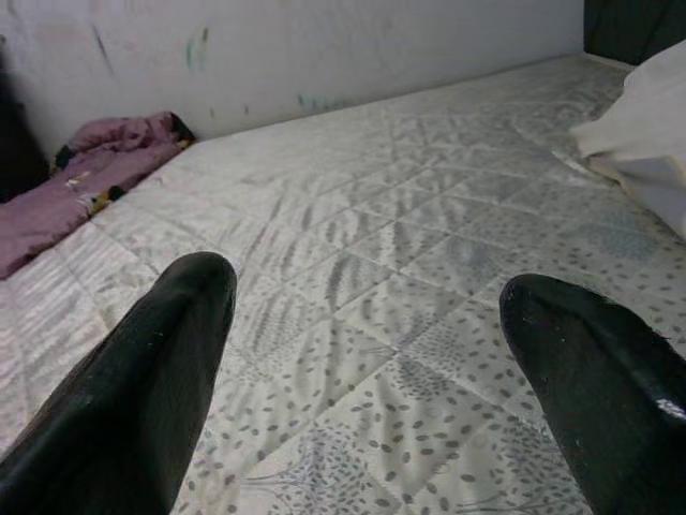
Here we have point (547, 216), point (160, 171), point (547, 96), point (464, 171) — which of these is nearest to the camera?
point (547, 216)

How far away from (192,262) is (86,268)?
0.774 meters

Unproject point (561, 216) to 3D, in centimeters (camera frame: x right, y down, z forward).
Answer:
(26.3, -5.0, 53.1)

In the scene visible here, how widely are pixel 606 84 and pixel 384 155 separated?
52.2 centimetres

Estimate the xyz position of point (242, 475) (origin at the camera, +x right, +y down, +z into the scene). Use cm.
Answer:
(-7.6, 16.0, 31.7)

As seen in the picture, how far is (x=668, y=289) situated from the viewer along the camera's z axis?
1.260ft

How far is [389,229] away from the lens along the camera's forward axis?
1.962ft

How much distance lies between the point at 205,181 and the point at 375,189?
1.585ft

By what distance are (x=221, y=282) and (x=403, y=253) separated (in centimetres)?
44.9

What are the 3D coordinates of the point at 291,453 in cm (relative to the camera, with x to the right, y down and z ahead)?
(-4.1, 14.7, 32.5)

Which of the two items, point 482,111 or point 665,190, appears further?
point 482,111

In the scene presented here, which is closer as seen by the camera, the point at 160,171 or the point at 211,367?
the point at 211,367

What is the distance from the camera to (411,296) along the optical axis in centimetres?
45.6

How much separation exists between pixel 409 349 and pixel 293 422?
0.119 metres

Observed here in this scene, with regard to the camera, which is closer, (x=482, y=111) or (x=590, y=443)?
(x=590, y=443)

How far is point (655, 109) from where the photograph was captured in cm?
48.3

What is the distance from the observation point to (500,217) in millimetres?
560

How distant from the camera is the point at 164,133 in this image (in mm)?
1364

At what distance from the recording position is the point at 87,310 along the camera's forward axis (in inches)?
23.86

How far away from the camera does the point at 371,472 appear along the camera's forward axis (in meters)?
0.296

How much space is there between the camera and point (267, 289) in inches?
21.08

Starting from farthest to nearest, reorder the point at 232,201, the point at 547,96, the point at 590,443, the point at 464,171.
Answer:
the point at 547,96 → the point at 232,201 → the point at 464,171 → the point at 590,443

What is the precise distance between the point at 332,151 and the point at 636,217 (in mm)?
637
